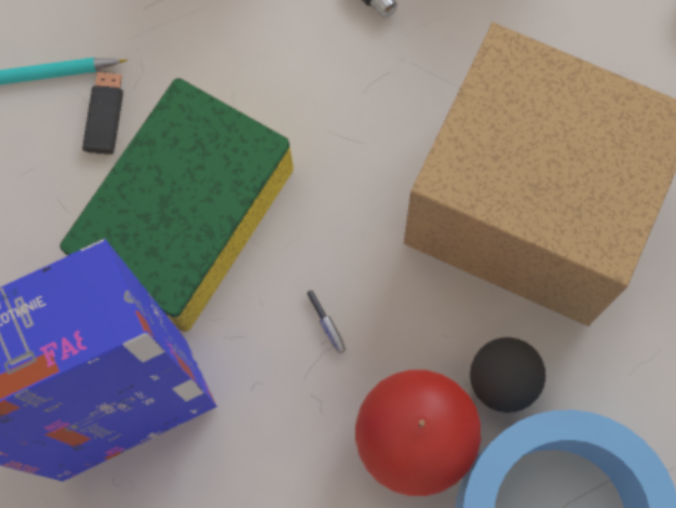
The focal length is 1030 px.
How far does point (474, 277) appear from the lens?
57.2 cm

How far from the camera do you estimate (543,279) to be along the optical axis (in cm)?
52.4

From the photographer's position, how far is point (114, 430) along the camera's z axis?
19.33 inches

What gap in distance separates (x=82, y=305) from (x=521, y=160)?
0.227 metres

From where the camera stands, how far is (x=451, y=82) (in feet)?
1.989

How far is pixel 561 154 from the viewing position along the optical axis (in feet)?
1.636

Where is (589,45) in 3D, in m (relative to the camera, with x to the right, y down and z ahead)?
(0.149, -0.123, 0.611)

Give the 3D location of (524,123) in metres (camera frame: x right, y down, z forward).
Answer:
(0.091, -0.063, 0.504)

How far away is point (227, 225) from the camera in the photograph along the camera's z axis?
541 millimetres

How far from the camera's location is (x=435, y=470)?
1.612 feet

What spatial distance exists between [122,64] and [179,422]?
0.216m

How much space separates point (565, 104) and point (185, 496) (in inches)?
11.06

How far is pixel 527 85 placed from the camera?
0.510 metres

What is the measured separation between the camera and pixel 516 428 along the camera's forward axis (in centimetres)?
50.0

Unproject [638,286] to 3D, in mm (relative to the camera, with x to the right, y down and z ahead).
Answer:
(167, 18, 569)
